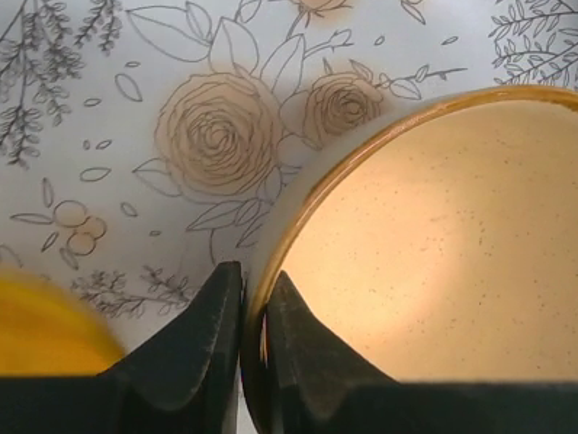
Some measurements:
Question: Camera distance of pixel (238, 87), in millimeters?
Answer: 174 mm

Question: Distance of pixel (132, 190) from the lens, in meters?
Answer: 0.172 m

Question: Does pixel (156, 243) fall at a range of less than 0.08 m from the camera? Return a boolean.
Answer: false

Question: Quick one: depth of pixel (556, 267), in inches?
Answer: 6.4 in

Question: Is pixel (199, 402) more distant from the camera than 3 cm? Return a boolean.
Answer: true

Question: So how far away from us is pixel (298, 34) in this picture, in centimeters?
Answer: 17.5 cm

